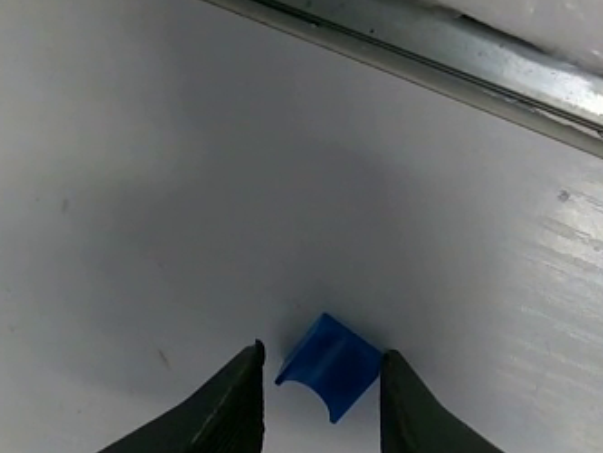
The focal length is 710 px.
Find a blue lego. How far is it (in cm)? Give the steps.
Position in the image: (330, 363)
Edges: (298, 345), (362, 392)
Size in the image = sqrt((362 - 298)^2 + (392 - 345)^2) = 79 px
Physical size: about 1.7 cm
Distance from the camera = focal length * physical size / size in the image = 710 * 1.7 / 79 = 15.3 cm
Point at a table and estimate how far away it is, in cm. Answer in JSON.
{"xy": [46, 149], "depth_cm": 14.3}
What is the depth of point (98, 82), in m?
0.136
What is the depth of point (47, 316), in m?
0.159
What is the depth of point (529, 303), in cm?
14.1
